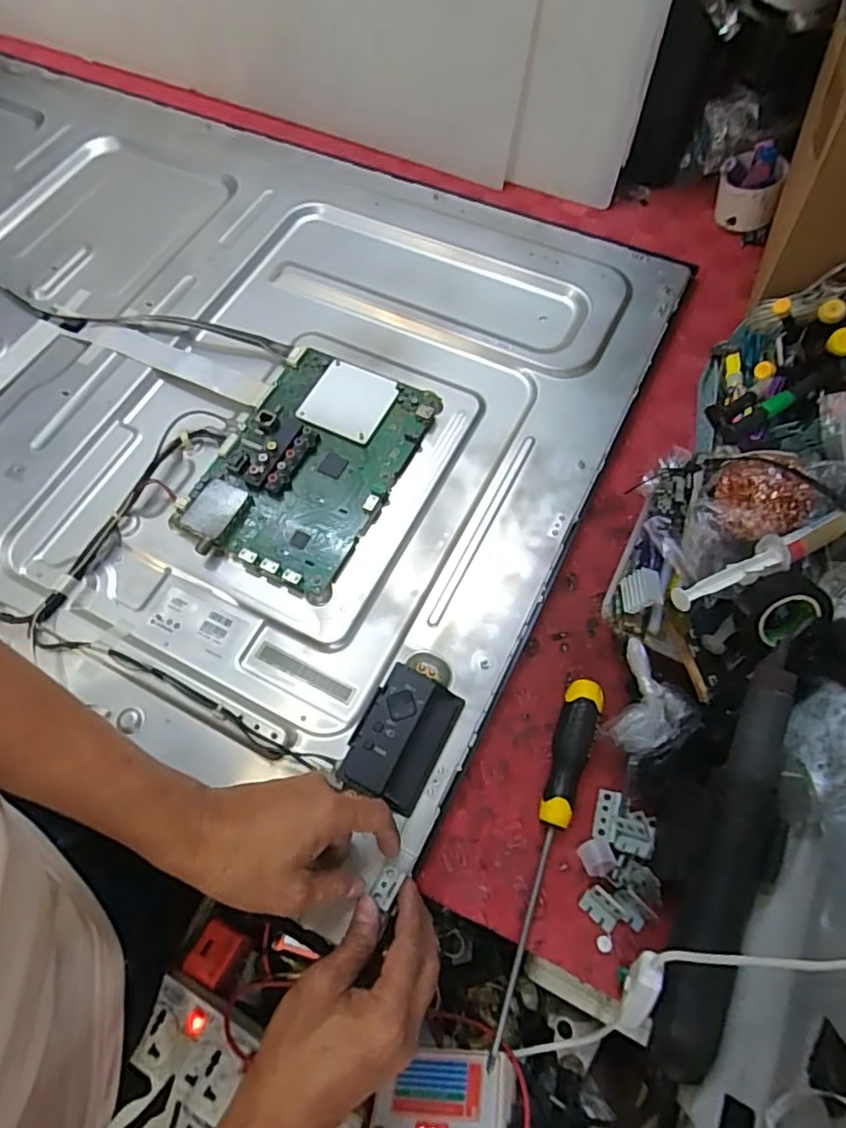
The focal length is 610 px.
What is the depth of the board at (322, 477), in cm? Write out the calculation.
Opposite edges: (367, 370), (247, 570)
Real span parallel to the image plane ≈ 20.7 cm
Apparent span = √((367 - 247)² + (570 - 370)²) = 233 px
Depth = focal length · real span / apparent span = 610 · 20.7 / 233 = 54.2 cm
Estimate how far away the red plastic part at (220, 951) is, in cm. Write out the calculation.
Opposite edges: (234, 929), (199, 985)
Real span parallel to the image plane ≈ 5.8 cm
Apparent span = √((234 - 199)² + (985 - 929)²) = 66 px
Depth = focal length · real span / apparent span = 610 · 5.8 / 66 = 53.6 cm
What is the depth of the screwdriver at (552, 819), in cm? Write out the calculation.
Opposite edges: (592, 680), (488, 1070)
Real span parallel to the image plane ≈ 27.4 cm
Apparent span = √((592 - 488)² + (1070 - 680)²) = 404 px
Depth = focal length · real span / apparent span = 610 · 27.4 / 404 = 41.4 cm
